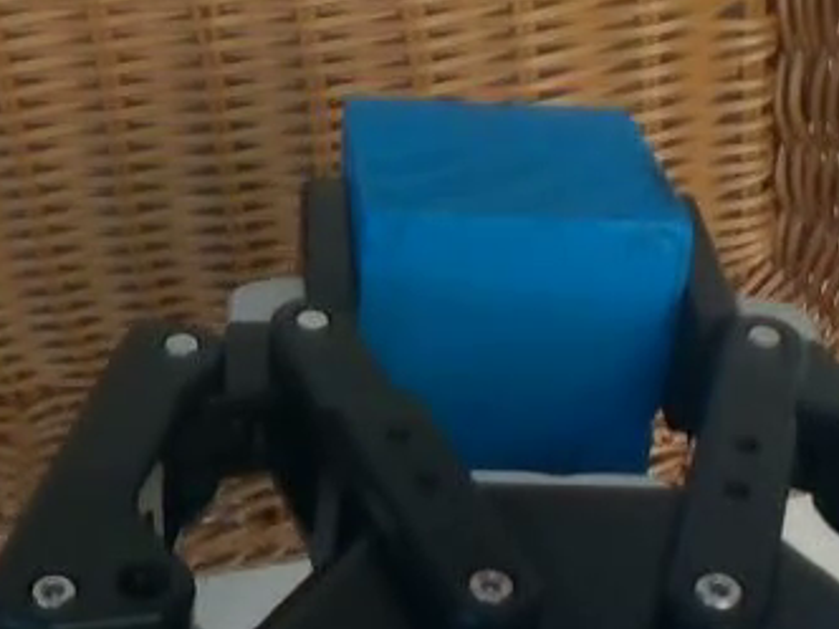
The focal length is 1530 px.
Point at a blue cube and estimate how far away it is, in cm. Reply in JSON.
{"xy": [521, 231], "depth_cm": 19.5}
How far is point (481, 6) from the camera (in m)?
0.36
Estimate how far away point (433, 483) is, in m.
0.15
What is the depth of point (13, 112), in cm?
37.2
